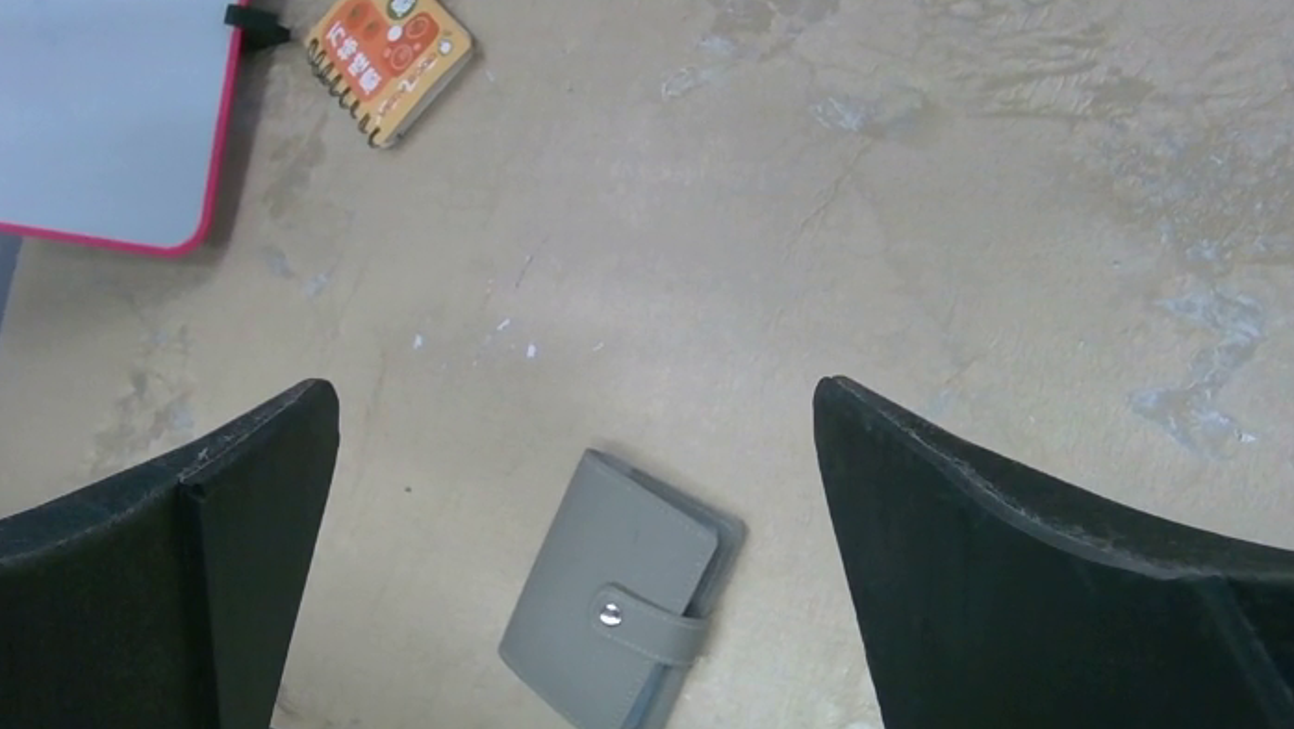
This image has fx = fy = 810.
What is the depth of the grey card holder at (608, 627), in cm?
36.3
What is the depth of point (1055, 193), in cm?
31.1
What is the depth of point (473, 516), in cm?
40.5
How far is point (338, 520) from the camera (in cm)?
44.3
